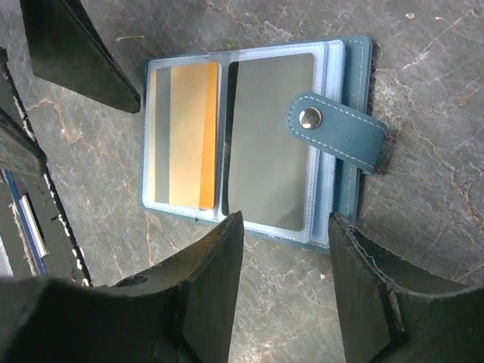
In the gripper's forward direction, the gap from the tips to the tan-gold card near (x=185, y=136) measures 6 cm.
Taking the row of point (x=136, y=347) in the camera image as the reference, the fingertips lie above it.
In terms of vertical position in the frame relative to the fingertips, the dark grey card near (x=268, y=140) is further up.
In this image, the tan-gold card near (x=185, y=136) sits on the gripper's left.
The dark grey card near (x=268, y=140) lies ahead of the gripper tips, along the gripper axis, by 4 cm.
